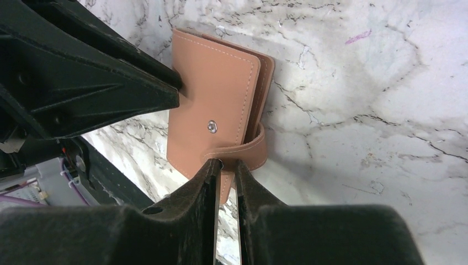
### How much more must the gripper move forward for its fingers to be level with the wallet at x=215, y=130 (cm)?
2.2

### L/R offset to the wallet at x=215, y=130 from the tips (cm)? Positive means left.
0.8

